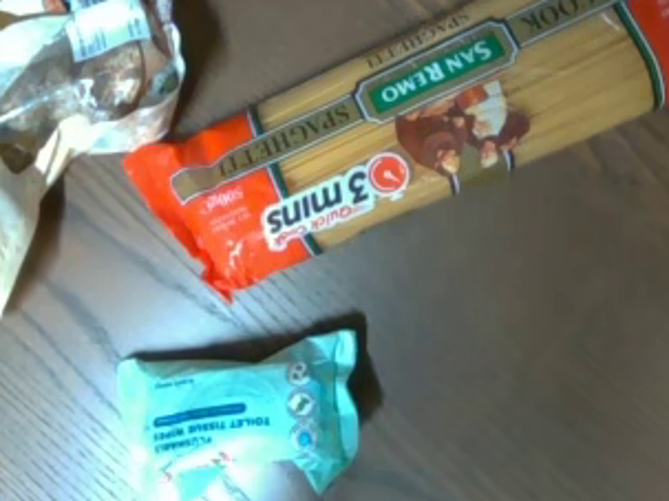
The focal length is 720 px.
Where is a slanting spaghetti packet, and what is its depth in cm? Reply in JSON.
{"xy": [619, 34], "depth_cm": 33.5}
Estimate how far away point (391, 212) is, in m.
0.352
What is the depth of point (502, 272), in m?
0.373
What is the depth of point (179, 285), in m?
0.394
